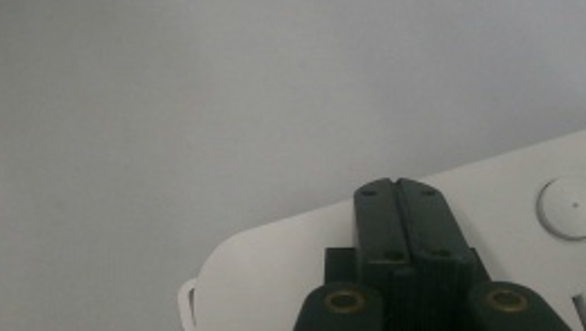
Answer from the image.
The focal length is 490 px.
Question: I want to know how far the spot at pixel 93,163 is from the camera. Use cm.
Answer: 16.4

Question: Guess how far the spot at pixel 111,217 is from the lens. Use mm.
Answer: 157

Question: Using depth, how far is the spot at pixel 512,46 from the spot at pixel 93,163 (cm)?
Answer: 14.0

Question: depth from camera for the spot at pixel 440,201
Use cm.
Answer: 8.7

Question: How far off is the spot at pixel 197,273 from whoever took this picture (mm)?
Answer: 147

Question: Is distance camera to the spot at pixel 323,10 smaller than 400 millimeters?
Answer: Yes.

